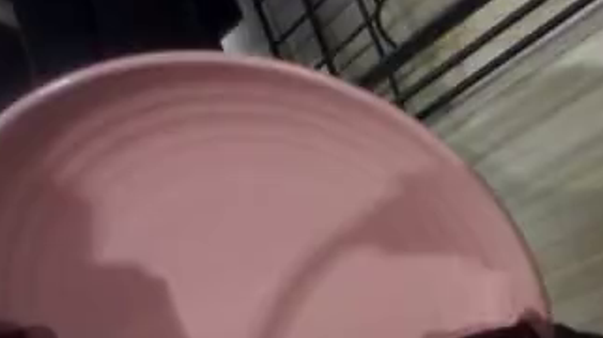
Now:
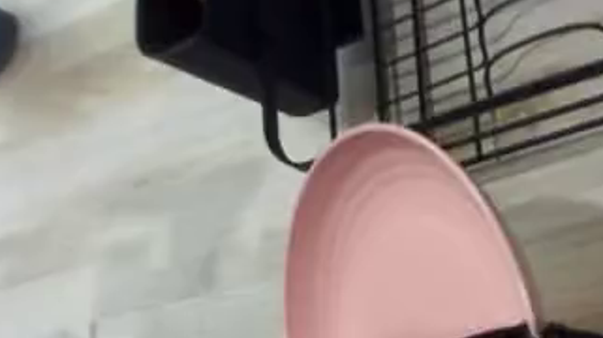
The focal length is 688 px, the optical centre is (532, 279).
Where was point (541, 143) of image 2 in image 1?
[477, 81]
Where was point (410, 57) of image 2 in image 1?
[303, 20]
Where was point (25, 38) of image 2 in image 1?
out of view
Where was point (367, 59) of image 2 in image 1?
[260, 41]
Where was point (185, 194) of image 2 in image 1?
hidden
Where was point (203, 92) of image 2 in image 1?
hidden
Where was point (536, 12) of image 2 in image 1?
out of view
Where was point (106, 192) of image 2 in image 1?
hidden
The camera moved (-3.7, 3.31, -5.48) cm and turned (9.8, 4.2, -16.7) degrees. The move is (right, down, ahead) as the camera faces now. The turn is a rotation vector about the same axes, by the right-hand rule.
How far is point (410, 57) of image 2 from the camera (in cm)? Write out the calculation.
In image 1: (303, 20)
Lens distortion: small
With the camera's turn undone = (303, 20) rotated by (-9.8, -4.2, 16.7) degrees = (326, 83)
Shift in x = 326 - 410 = -84 px
Pixels from centre = 326 - 532 = -206 px
Depth = (focal length * move right - pixels from centre * move ahead) / shift = (688 * (-3.7) - (-206) * (-5.48)) / (-84) = (-2545.6 - 1128.88) / (-84) = -3674.48 / (-84) = 43.7 cm
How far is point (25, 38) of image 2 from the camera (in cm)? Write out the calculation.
In image 1: out of view, so can't triangulate
Depth by eye ~ 62.6 cm
